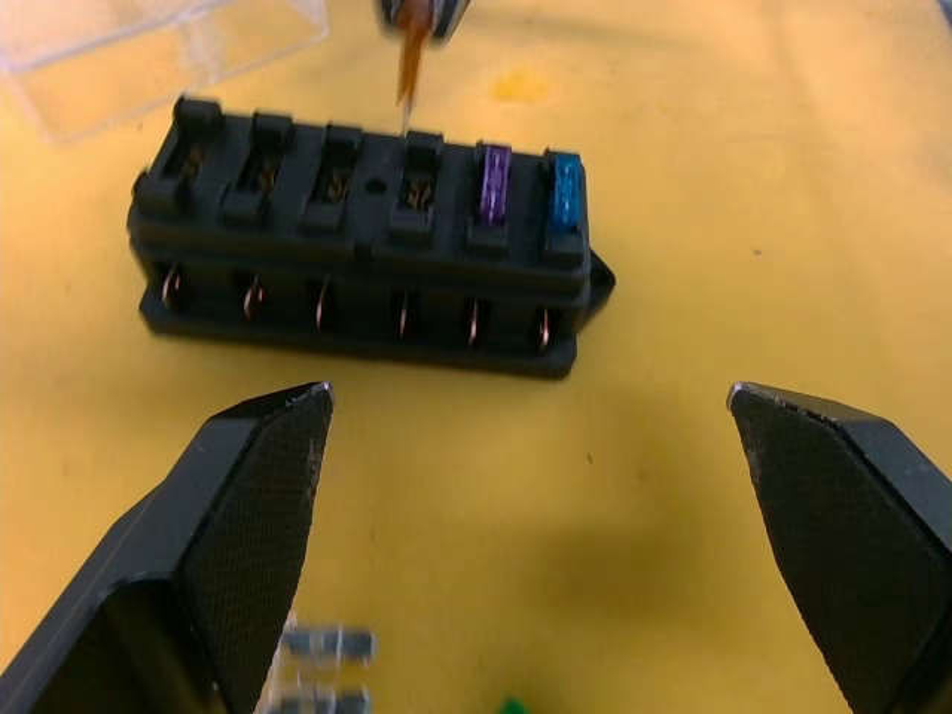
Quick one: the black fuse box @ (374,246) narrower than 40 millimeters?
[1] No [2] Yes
[1]

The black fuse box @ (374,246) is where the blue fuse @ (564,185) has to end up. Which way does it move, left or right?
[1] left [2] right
[1]

